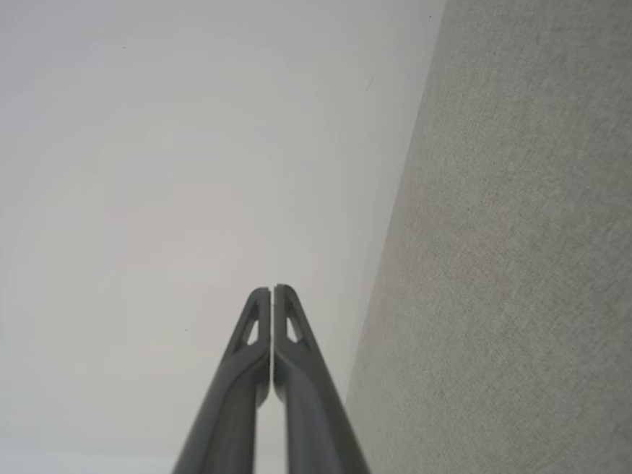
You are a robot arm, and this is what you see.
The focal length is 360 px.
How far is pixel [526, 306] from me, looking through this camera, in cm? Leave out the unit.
20.6
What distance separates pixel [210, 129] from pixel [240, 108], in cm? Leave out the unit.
5.6
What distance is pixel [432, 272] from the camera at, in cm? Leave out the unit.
31.2
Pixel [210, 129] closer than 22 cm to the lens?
No
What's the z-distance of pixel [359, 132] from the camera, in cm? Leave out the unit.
58.0
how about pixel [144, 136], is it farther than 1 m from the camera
No
